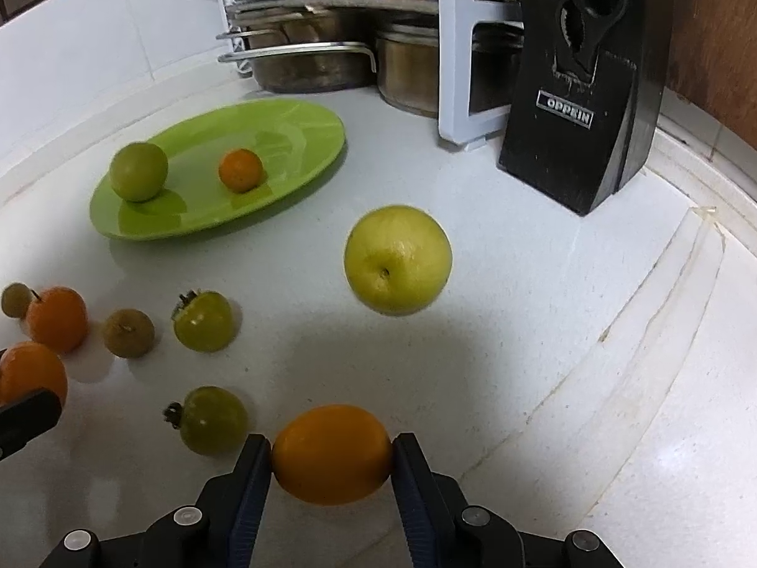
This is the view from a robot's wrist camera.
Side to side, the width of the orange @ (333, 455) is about 3.6 cm.
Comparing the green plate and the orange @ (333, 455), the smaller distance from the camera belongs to the orange.
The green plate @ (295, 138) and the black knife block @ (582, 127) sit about 22.6 cm from each other.
